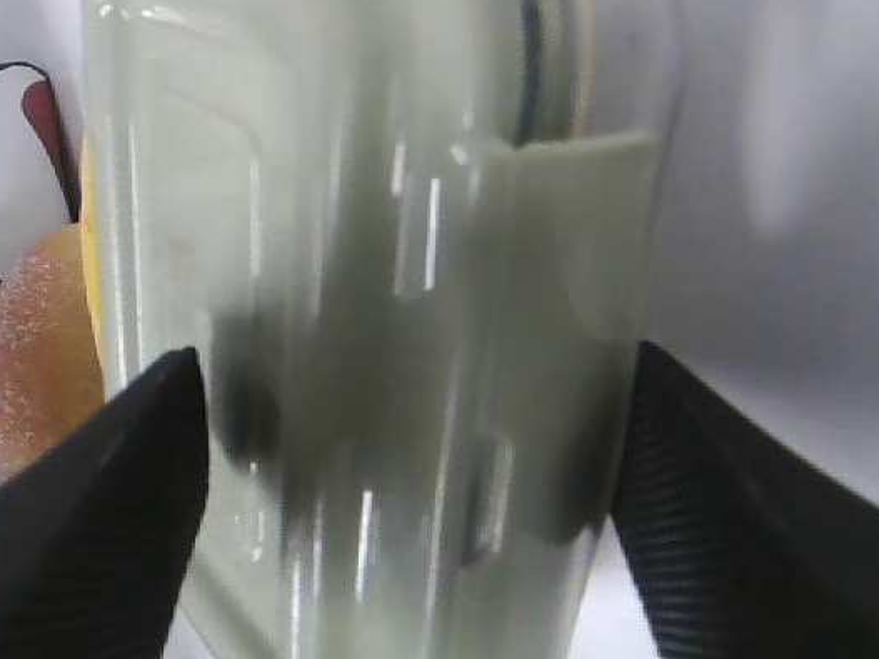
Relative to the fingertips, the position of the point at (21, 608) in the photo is lower.
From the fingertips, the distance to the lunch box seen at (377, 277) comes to 1.6 in.
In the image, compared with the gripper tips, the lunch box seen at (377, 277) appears higher.
